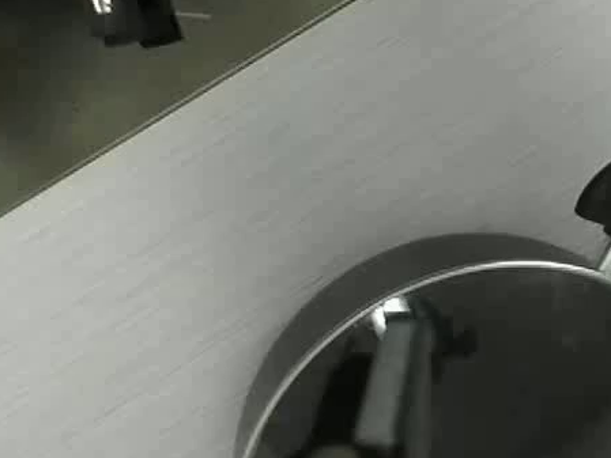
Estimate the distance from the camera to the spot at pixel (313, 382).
17 in.
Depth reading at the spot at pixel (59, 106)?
52 in.
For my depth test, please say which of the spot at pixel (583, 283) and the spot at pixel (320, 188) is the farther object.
The spot at pixel (320, 188).
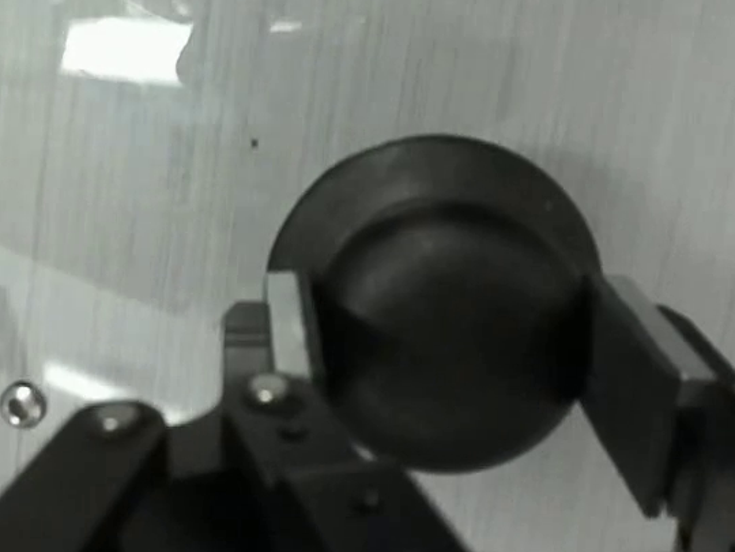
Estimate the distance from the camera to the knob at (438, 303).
6 in.
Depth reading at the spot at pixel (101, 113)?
9 in.
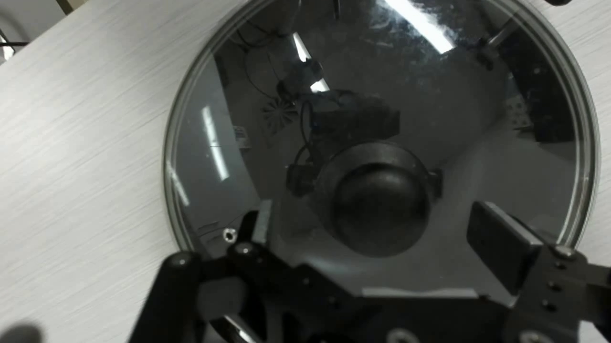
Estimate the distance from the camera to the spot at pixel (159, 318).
3 in.
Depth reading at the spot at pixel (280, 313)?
4 in.
